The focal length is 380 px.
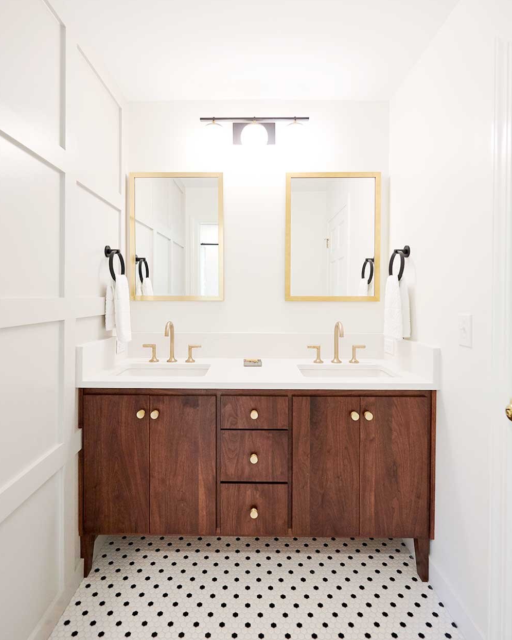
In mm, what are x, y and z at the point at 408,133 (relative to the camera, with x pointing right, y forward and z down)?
(790, 1956, -965)

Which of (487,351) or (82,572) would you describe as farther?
(82,572)

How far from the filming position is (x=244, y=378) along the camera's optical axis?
1.73 m

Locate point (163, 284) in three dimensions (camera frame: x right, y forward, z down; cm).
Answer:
(-55, 226, -21)

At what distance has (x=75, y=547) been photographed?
1667mm

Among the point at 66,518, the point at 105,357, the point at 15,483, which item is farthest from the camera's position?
the point at 105,357

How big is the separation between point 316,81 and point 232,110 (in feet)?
1.65

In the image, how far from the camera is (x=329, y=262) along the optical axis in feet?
7.30

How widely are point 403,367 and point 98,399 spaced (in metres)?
1.50

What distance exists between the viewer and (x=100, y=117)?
1.88 m

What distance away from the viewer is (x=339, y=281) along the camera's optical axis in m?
2.23

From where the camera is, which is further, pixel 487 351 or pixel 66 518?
pixel 66 518

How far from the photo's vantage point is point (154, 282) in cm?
227

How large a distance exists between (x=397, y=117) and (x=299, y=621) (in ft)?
8.07

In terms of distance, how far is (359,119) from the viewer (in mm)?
2212

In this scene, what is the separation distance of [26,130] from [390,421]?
178cm

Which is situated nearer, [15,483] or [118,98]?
[15,483]

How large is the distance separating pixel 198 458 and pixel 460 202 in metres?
1.52

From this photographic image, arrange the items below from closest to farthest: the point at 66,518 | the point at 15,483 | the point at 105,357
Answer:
the point at 15,483
the point at 66,518
the point at 105,357

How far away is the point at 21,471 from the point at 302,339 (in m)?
1.50

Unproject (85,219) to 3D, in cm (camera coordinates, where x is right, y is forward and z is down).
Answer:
(-78, 175, -46)

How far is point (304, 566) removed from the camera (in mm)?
1774

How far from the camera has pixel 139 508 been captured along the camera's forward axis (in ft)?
5.53
